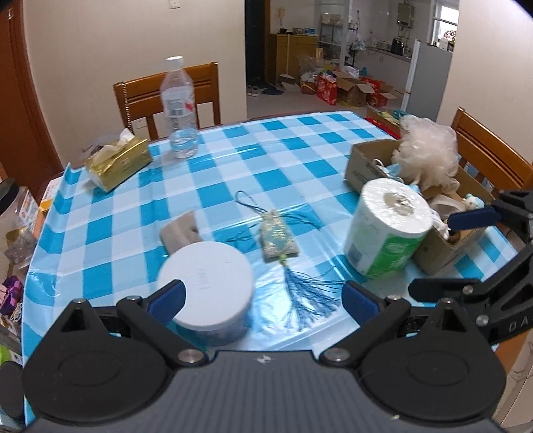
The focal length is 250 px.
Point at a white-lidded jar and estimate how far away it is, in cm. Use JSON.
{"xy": [207, 286], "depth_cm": 22.5}
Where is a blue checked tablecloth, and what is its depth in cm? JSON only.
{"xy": [233, 160], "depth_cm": 50.0}
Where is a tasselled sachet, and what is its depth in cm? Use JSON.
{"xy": [278, 240], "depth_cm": 33.1}
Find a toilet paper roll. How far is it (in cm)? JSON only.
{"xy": [388, 226], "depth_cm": 24.5}
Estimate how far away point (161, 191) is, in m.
0.430
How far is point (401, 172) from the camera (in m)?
0.412
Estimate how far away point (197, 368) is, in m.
0.053
